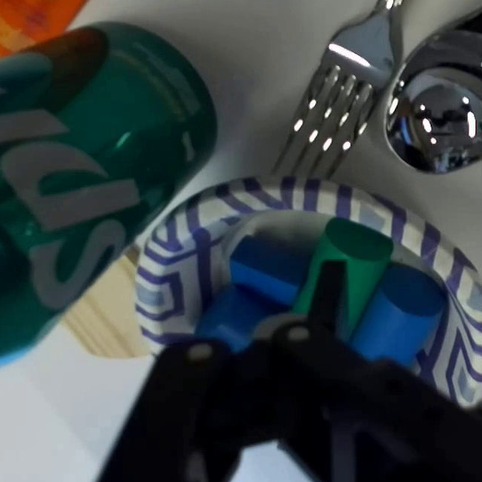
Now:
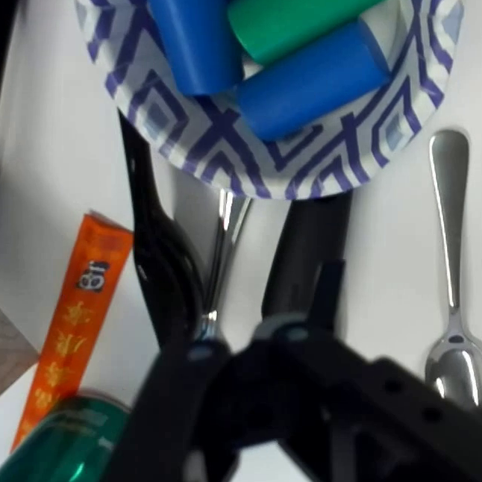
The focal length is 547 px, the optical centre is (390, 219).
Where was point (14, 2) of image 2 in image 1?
out of view
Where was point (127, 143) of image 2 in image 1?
out of view
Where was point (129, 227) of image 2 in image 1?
out of view
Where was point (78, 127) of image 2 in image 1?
out of view
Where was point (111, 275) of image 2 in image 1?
out of view
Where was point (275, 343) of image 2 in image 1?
on the gripper
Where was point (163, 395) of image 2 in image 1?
on the gripper
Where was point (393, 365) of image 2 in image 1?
on the gripper
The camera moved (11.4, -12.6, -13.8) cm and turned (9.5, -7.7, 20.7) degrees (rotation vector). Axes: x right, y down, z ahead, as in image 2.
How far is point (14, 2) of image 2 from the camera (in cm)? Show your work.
Match in image 1: out of view, so can't triangulate
Depth ≈ 24.5 cm
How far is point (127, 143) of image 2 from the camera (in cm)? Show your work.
Match in image 1: out of view, so can't triangulate
Depth ≈ 26.6 cm
